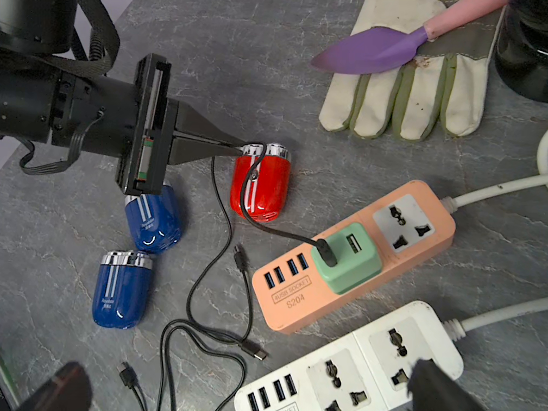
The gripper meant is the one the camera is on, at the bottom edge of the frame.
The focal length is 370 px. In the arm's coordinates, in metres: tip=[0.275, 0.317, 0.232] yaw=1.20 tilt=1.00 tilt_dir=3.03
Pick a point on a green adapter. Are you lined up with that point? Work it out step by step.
Green adapter: pixel (359, 263)
Where the gripper would land if lowered straight down: (349, 386)
Error right in the picture ≈ 0.021 m
Error up in the picture ≈ 0.066 m
Picture right, in the arm's axes = (cos(yaw), sin(yaw)) = (cos(1.20), sin(1.20)) = (0.362, 0.932)
Picture up, in the arm's axes = (-sin(yaw), cos(yaw)) = (-0.932, 0.362)
Move = error right × picture right + error up × picture up = 0.021 × (0.362, 0.932) + 0.066 × (-0.932, 0.362) = (-0.054, 0.043) m
New position = tip + move = (0.275, 0.317) + (-0.054, 0.043) = (0.221, 0.360) m
Distance to move = √((-0.054)² + 0.043²) = 0.069 m
Lined up (within 0.02 m)? 0.069 ≥ 0.02, so no
